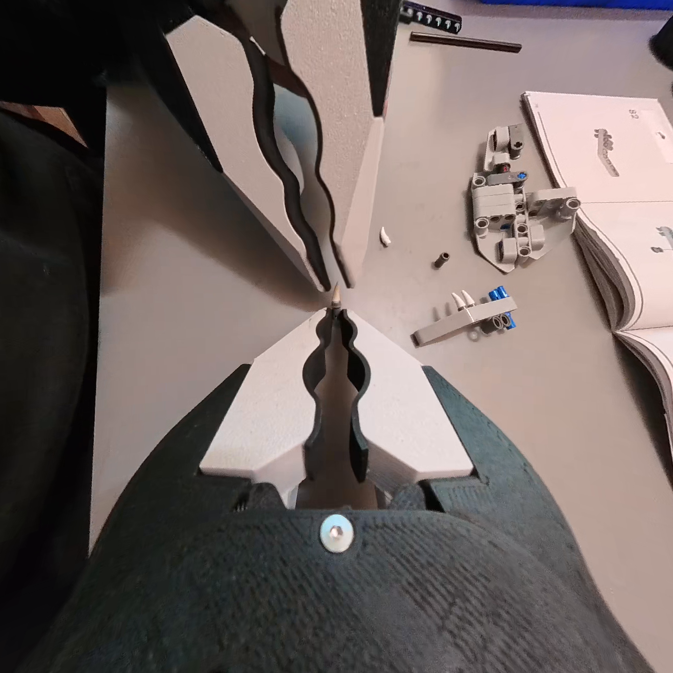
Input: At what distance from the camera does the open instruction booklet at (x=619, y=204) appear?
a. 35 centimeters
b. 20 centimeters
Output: b.
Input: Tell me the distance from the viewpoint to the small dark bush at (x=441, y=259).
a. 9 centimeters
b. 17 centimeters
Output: b.
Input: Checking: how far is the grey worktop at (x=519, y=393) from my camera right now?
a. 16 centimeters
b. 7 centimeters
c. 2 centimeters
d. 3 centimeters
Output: a.
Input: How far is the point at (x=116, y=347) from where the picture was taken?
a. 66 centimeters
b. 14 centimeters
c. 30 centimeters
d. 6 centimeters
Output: b.
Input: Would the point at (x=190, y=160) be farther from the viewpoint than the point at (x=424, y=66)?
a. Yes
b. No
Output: b.
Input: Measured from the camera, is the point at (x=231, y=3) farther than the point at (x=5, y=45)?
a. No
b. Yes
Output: a.
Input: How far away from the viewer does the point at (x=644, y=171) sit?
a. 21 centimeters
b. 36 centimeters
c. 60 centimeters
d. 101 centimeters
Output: a.
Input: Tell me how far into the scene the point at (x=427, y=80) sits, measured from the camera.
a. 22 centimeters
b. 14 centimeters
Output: a.
